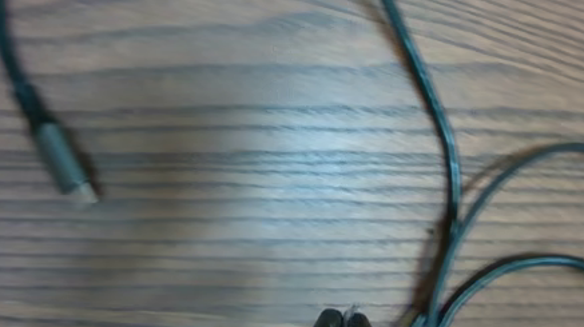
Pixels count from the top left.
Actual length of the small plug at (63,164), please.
0.03 m.

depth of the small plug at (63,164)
0.14 m.

